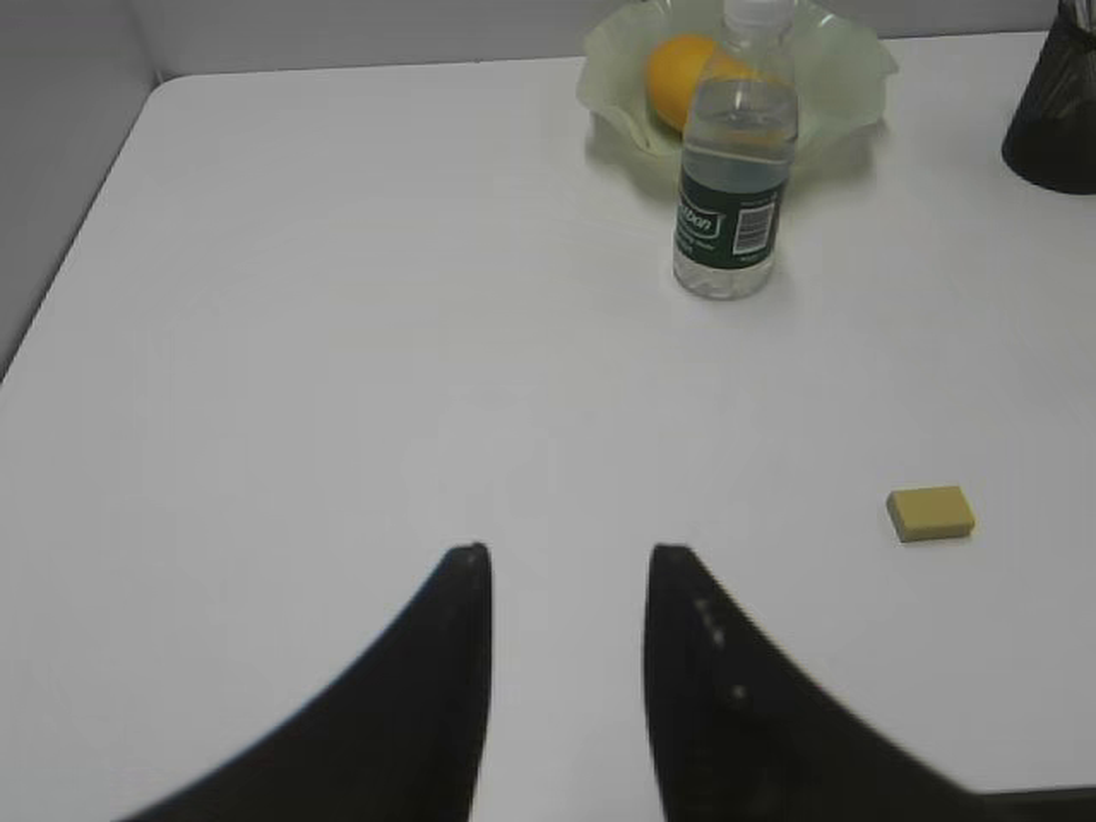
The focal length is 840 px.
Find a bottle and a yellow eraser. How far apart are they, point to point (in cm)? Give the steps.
Bottle: pixel (740, 136), depth ~ 42.2 cm
Yellow eraser: pixel (922, 512), depth ~ 38.5 cm
Offset across the image ~ 19.7 cm
Depth offset = 42.2 - 38.5 = 3.7 cm
Distance = sqrt(offset across the image**2 + depth offset**2) = sqrt(19.7**2 + 3.7**2) = 20.0 cm
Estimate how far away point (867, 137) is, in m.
0.599
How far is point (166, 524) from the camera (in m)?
0.406
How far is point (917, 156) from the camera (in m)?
0.582
